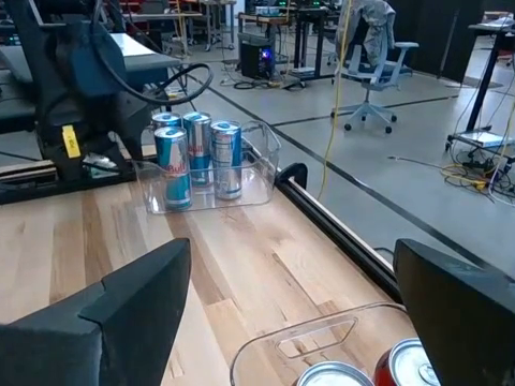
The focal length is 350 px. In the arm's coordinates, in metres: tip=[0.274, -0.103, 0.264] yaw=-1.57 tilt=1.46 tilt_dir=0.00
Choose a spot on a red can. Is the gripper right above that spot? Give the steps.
Red can: pixel (402, 366)
Spot straight below the gripper: below the picture
Error right in the picture ~ 0.089 m
Error up in the picture ~ 0.068 m
Picture right, in the arm's axes = (cos(yaw), sin(yaw)) = (cos(-1.57), sin(-1.57)) = (0.001, -1.000)
Picture up, in the arm's axes = (-sin(yaw), cos(yaw)) = (1.000, 0.001)
Move = error right * picture right + error up * picture up = 0.089 * (0.001, -1.000) + 0.068 * (1.000, 0.001) = (0.068, -0.089) m
Goal = tip + move = (0.274, -0.103) + (0.068, -0.089) = (0.342, -0.192) m
Distance to move = sqrt(0.068**2 + (-0.089)**2) = 0.112 m
Lined up (within 0.02 m)? 0.112 >= 0.02, so no
